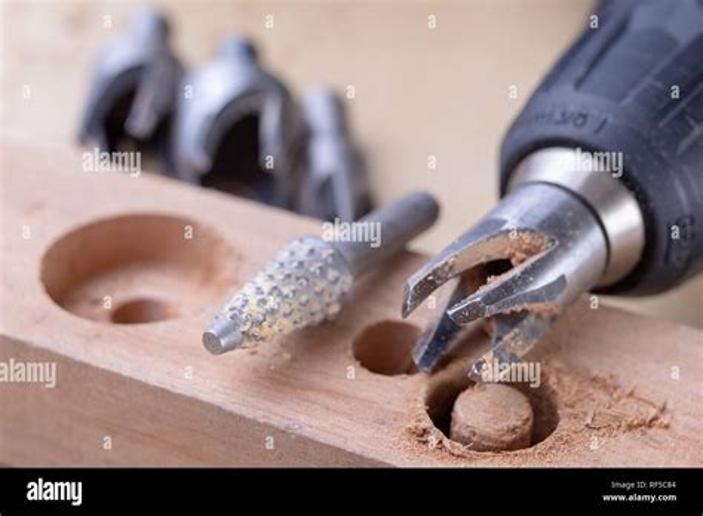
length the small drilled hole located at (461,383) please
=> 2.2 cm
The large round hole located at (138,269) to the small drilled hole located at (461,383), how far?
(a) 10.6 cm (b) 4.7 cm (c) 7.0 cm
=> c
How much does the large round hole located at (138,269) measure along its longest side?
(a) 3.5 cm (b) 5.0 cm (c) 10.1 cm (d) 7.1 cm
=> a
From the camera, how far is the large round hole located at (138,269)?
(a) 58.0 cm (b) 33.6 cm
=> b
